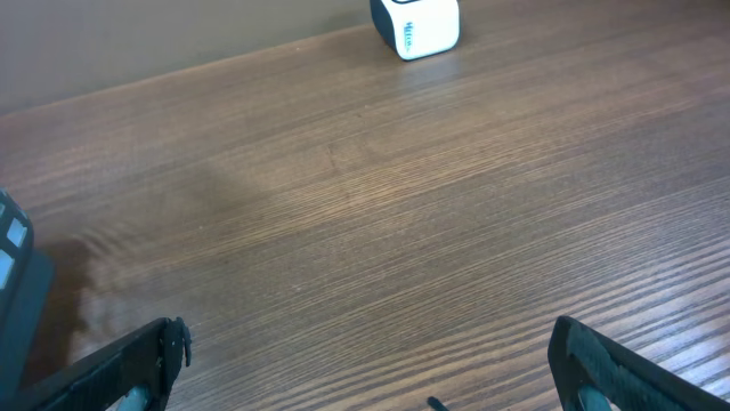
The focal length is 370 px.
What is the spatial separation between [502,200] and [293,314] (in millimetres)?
186

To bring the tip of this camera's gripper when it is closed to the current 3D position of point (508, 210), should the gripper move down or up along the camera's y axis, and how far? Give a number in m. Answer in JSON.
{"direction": "up", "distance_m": 0.030}

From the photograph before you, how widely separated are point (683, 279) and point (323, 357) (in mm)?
239

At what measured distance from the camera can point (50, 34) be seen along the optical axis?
484mm

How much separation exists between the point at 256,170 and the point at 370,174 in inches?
4.50

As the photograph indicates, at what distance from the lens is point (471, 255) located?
0.27 m

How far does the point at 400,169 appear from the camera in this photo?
34.1 cm

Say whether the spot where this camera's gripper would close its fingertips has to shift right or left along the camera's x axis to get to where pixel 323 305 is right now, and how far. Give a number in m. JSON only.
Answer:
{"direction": "left", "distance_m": 0.028}

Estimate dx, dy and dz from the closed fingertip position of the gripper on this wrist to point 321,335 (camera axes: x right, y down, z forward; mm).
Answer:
(-28, 50, 146)

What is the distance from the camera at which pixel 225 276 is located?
0.28m

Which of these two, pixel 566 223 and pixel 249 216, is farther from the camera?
pixel 249 216

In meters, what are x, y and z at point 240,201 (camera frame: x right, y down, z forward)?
(-0.114, -0.004, 0.337)

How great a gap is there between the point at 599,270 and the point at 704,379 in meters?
0.08

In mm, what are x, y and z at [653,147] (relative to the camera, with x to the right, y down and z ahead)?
(254, -52, 324)

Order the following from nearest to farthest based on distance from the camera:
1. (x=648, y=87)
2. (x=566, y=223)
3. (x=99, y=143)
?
(x=566, y=223)
(x=648, y=87)
(x=99, y=143)

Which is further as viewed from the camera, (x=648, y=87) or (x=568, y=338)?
(x=648, y=87)

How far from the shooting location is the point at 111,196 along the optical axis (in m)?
0.36

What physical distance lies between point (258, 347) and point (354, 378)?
0.07 m

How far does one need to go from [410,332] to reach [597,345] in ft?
0.56

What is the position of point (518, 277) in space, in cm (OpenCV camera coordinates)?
(10.5, 4.9, 25.3)

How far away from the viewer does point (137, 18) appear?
0.50 meters

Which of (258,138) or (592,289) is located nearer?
(592,289)

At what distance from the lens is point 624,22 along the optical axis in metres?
0.49

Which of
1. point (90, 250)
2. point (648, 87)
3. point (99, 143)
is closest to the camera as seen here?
point (90, 250)

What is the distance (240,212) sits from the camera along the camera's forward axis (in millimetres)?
326

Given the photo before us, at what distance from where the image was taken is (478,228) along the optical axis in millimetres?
285

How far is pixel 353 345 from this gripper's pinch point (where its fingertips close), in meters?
0.15
